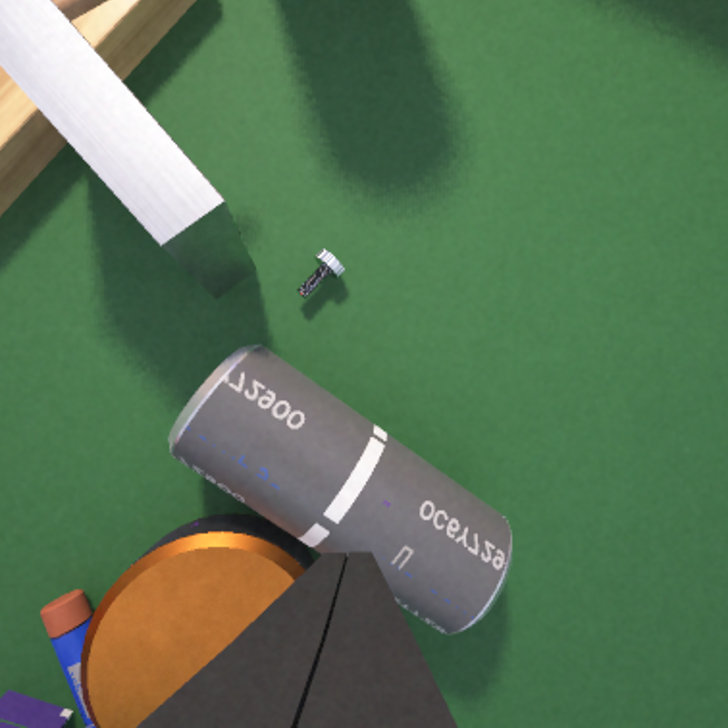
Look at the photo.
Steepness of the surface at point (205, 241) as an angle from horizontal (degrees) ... 90 degrees
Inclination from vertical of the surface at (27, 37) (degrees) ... 90 degrees
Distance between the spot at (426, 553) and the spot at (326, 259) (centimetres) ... 12.9 centimetres
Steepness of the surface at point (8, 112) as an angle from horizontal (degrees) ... 0 degrees
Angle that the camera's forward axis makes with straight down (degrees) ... 7 degrees
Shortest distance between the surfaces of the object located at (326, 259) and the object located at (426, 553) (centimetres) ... 3.2 centimetres
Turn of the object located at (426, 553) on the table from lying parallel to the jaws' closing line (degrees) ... 36 degrees
